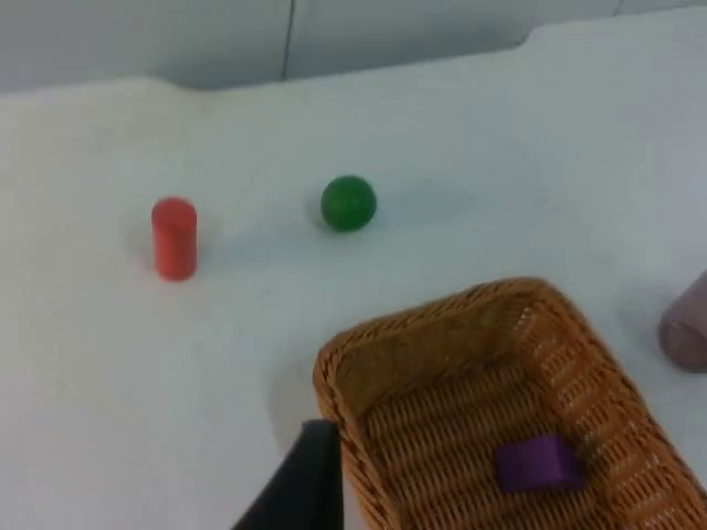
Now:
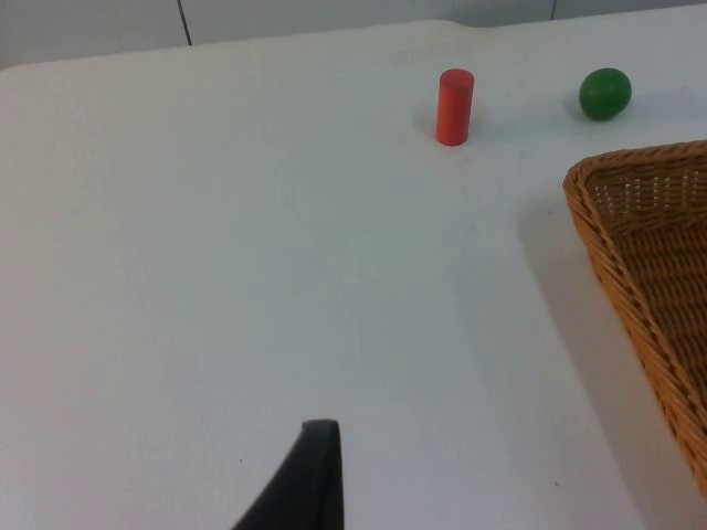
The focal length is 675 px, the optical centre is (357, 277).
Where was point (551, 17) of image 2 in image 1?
[284, 73]
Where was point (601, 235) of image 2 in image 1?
[358, 456]
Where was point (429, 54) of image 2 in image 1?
[139, 134]
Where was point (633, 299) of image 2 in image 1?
out of view
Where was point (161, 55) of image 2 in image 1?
out of view
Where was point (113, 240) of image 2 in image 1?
out of view
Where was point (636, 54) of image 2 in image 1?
[378, 134]
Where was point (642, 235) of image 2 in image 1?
[400, 400]
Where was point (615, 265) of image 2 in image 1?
[377, 504]
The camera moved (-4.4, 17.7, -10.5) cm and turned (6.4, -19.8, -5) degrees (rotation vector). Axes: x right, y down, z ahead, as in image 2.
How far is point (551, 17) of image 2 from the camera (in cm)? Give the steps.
In image 1: (284, 73)
Lens distortion: small
Without the rotation = (284, 73) rotated by (-6.4, 19.8, 5) degrees = (534, 154)
Shift in y = 154 - 17 = 137 px
Pixels from centre = 154 - 277 = -123 px
Depth = (focal length · move down - pixels from centre · move ahead) / shift = (675 · 17.7 - (-123) · (-10.5)) / 137 = (11947.5 - 1291.5) / 137 = 10656 / 137 = 77.8 cm
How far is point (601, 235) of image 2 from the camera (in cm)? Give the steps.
In image 1: (358, 456)
Lens distortion: small
Without the rotation = (358, 456) rotated by (-6.4, 19.8, 5) degrees = (585, 564)
Shift in y = 564 - 235 = 329 px
Pixels from centre = 564 - 277 = 287 px
Depth = (focal length · move down - pixels from centre · move ahead) / shift = (675 · 17.7 - 287 · (-10.5)) / 329 = (11947.5 - (-3013.5)) / 329 = 14961 / 329 = 45.5 cm
